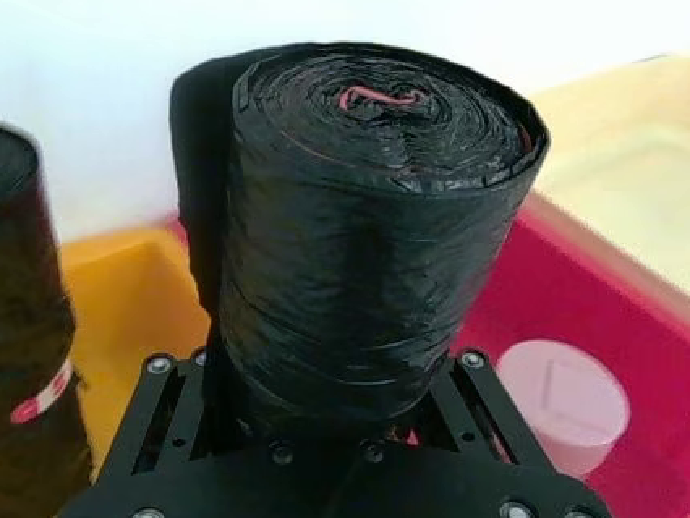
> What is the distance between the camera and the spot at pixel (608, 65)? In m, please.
Roughly 0.528 m from the viewpoint.
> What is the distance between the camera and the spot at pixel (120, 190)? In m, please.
Roughly 0.269 m from the viewpoint.
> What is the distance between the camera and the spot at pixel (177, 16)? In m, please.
Roughly 0.238 m from the viewpoint.
